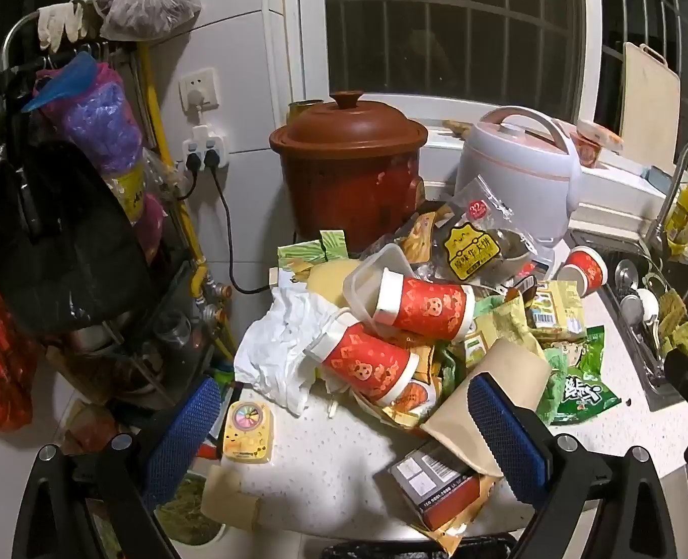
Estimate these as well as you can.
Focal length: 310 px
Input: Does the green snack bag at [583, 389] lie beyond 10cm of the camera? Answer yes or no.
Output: Yes
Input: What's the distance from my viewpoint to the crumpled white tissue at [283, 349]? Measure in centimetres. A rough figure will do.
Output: Depth: 29cm.
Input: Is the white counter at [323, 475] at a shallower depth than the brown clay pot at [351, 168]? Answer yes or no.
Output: Yes
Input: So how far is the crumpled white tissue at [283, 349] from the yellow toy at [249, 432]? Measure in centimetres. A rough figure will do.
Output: Roughly 9cm in a straight line.
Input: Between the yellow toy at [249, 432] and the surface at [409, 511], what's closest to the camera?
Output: The surface at [409, 511] is nearer the lens.
